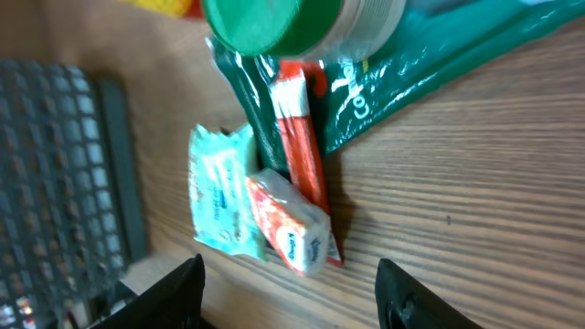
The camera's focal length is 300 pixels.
Q: Tell me how far into the scene the green pouch sits, measured from the camera.
A: 144 millimeters
Q: The small red-silver packet seen at <293, 223> length?
A: 82 millimeters
